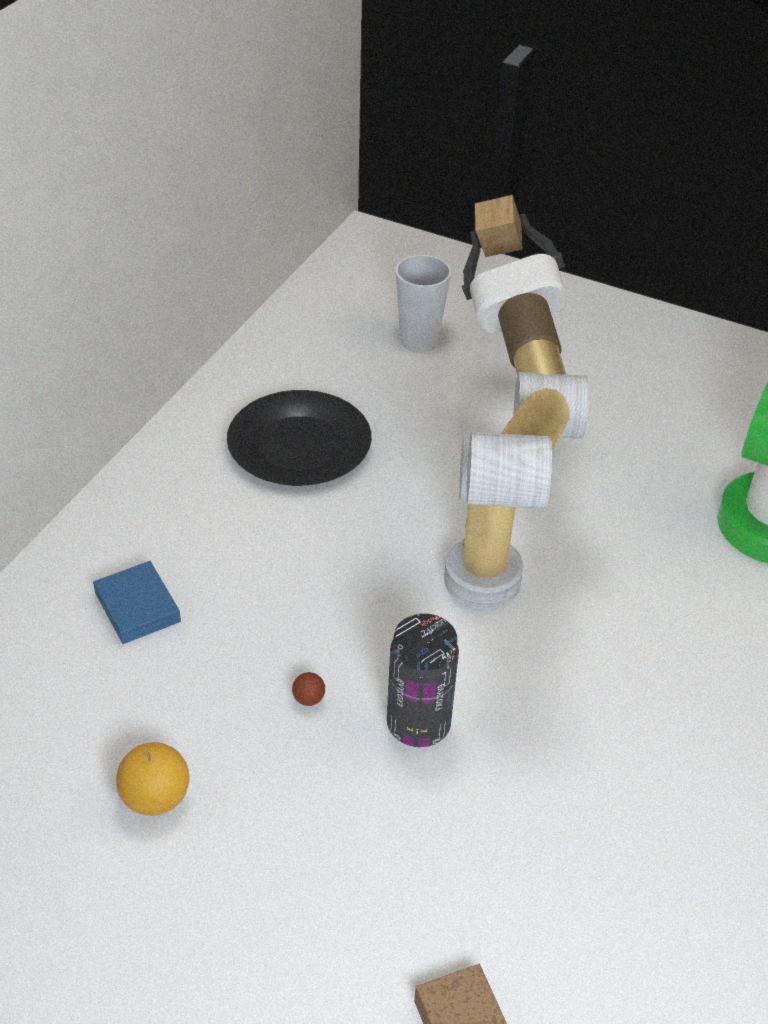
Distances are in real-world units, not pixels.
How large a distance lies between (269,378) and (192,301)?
0.467 ft

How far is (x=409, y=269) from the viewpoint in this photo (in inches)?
66.01

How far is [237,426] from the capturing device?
61.89 inches

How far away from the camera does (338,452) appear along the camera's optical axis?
155.8cm

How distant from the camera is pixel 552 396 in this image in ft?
4.171

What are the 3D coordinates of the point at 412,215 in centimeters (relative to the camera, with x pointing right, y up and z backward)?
(8.1, 84.4, -366.8)

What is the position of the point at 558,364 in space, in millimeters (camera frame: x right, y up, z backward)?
(180, 152, -1328)

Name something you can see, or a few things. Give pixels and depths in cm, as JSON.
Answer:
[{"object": "plate", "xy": [299, 437], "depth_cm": 157.6}, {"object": "block", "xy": [498, 226], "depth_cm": 145.3}]

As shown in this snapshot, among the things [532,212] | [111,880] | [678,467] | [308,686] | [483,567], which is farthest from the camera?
[532,212]

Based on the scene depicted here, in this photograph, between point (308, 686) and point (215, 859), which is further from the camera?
point (308, 686)

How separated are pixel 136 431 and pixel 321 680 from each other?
46.3 centimetres

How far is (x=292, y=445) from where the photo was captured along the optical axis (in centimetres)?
156.5

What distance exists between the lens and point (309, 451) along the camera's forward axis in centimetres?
155.8

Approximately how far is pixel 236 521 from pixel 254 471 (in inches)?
2.85

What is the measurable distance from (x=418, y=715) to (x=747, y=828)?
1.069ft

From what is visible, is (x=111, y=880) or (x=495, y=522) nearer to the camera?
(x=111, y=880)

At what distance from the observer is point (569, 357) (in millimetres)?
1710

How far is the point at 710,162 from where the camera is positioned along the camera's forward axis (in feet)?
12.891
